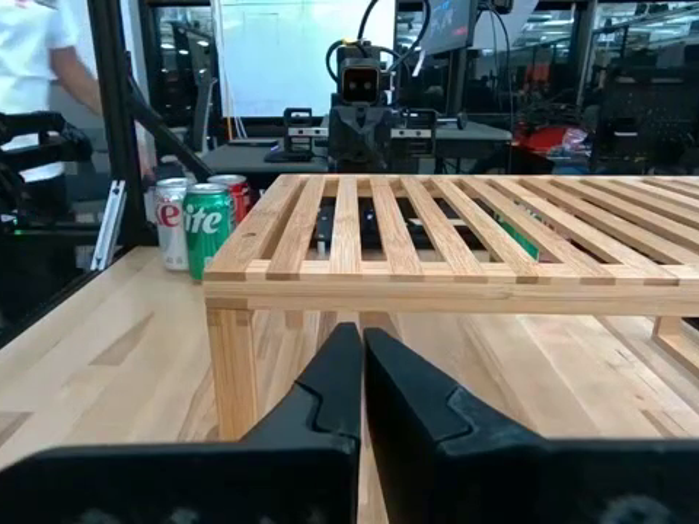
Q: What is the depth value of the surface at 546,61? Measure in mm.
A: I'd estimate 3294 mm.
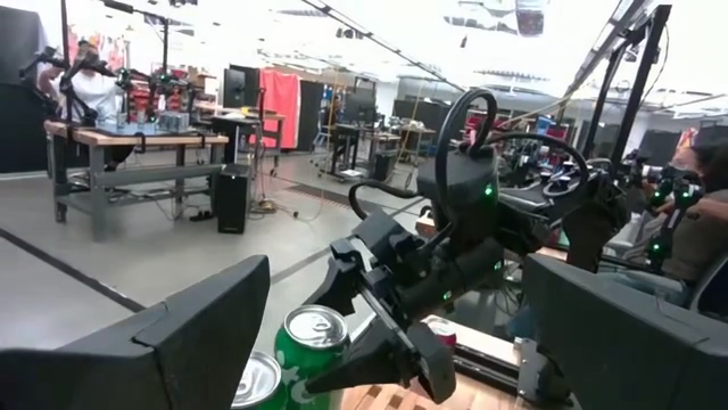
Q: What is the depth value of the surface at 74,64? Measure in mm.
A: I'd estimate 2997 mm.
